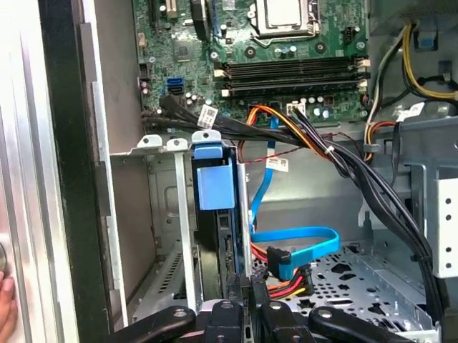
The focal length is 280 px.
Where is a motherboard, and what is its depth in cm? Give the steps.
Location: (230, 56)
Edges: (139, 62), (368, 62)
Apparent span = 368 - 139 = 229 px
Actual span ≈ 23.7 cm
Depth = focal length × actual span / apparent span = 280 × 23.7 / 229 = 29.0 cm
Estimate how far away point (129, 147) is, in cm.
25.5
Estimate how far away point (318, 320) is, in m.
0.104
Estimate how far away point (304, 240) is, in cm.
33.5
